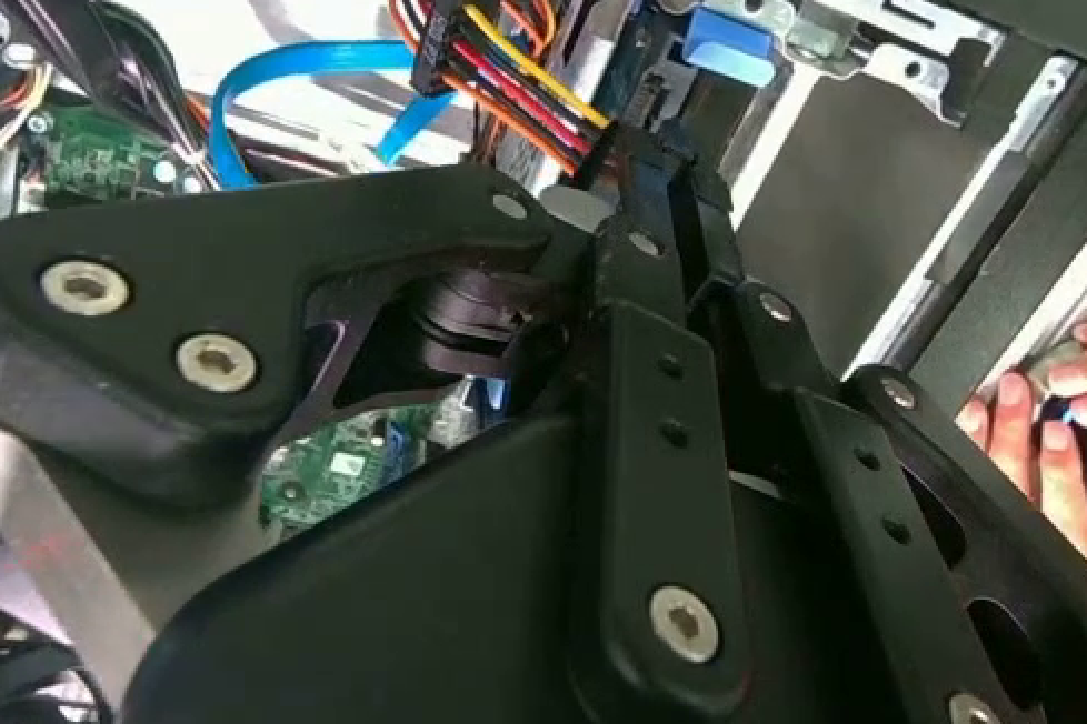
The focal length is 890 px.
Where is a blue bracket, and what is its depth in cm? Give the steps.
Location: (732, 45)
Edges: (686, 32), (772, 61)
Apparent span = √((772 − 686)² + (61 − 32)²) = 91 px
Real span ≈ 1.7 cm
Depth = focal length × real span / apparent span = 890 × 1.7 / 91 = 16.6 cm
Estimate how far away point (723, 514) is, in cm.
7.5
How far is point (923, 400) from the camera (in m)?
0.119
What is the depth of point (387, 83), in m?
0.325
